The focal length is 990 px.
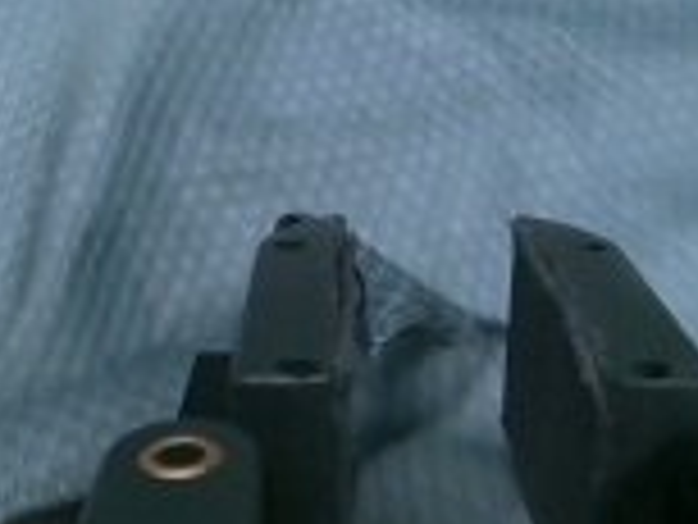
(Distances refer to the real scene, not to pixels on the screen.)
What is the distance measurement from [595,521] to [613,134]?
0.269ft

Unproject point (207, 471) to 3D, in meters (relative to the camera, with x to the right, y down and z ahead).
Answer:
(-0.010, 0.015, 0.070)

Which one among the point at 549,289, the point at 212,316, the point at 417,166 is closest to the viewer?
the point at 549,289

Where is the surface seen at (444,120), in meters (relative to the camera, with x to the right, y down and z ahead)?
(0.014, -0.021, 0.145)

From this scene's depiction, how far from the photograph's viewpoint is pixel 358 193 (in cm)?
13.9

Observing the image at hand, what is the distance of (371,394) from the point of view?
0.109 meters

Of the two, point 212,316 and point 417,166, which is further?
point 417,166

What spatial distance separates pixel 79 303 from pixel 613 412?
7.7cm

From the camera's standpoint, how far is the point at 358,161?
0.141 meters

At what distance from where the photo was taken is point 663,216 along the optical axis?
0.142 meters

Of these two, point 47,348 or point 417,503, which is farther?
point 47,348

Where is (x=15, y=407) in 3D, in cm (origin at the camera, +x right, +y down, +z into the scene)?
(-3.7, 1.6, 11.0)

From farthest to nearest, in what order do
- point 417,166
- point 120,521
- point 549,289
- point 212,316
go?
point 417,166 → point 212,316 → point 549,289 → point 120,521

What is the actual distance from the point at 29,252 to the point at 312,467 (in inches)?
2.70

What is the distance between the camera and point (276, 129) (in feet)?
0.465

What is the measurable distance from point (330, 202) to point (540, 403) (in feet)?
0.180

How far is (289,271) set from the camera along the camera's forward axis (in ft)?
0.310

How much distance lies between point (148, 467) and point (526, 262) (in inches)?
1.73

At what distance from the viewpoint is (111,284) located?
0.427 ft

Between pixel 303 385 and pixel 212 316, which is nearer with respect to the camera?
pixel 303 385

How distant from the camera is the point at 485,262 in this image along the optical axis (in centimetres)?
12.4

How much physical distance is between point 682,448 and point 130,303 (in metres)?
0.075

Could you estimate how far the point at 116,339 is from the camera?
0.405 ft
